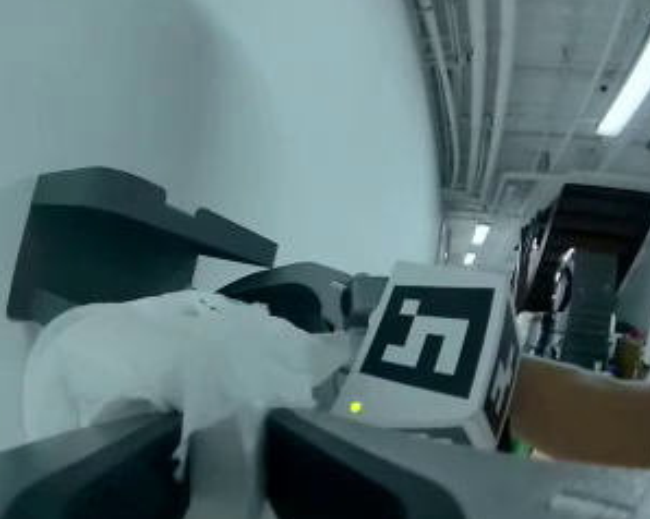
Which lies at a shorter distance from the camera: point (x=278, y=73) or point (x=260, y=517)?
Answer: Point (x=260, y=517) is closer.
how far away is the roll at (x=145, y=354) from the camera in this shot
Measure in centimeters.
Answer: Around 8.0 centimetres.
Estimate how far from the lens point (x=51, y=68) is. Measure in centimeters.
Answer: It's roughly 14.1 centimetres from the lens.
